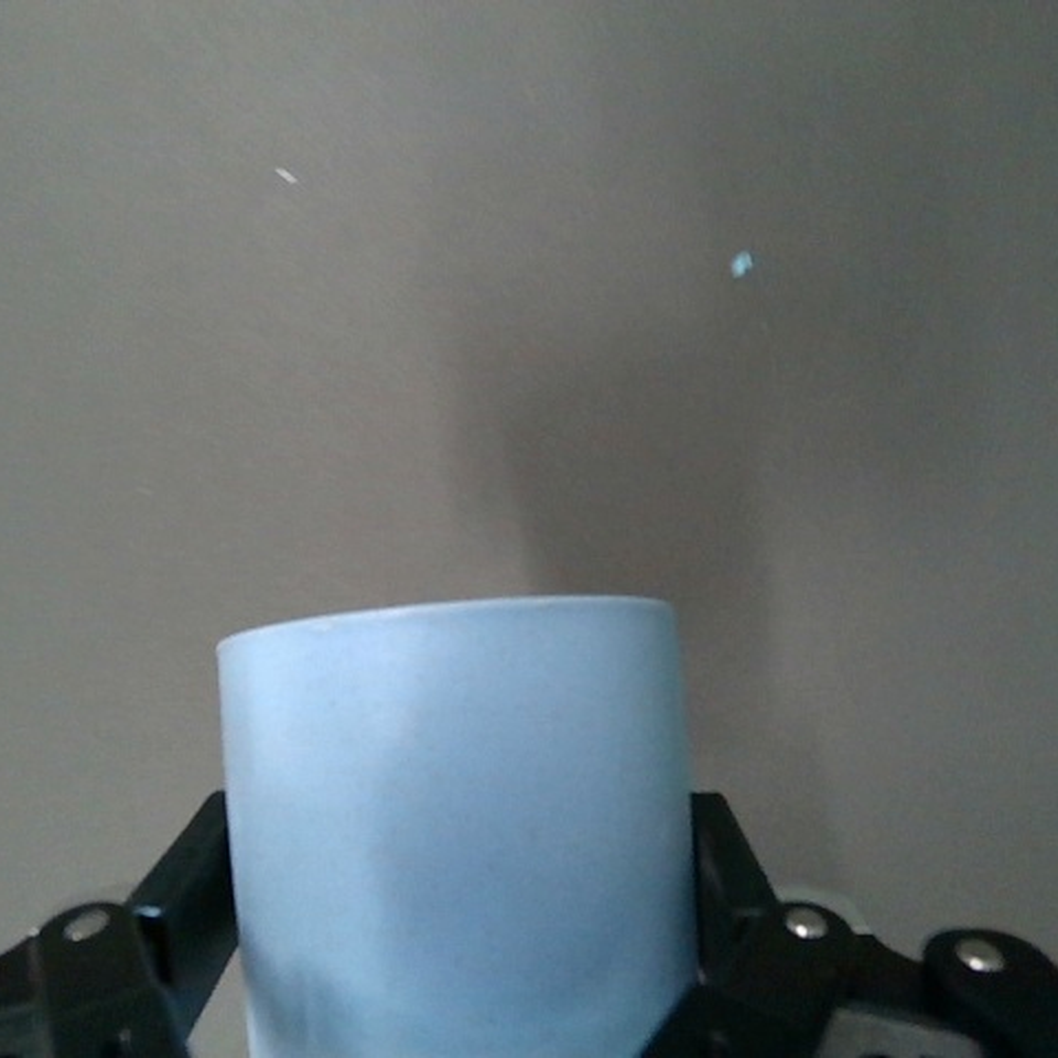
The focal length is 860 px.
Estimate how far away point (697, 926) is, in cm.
13.3
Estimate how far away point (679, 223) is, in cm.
27.4
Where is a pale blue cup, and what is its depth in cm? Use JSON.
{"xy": [455, 787], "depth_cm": 10.8}
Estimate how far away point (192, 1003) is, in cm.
12.6
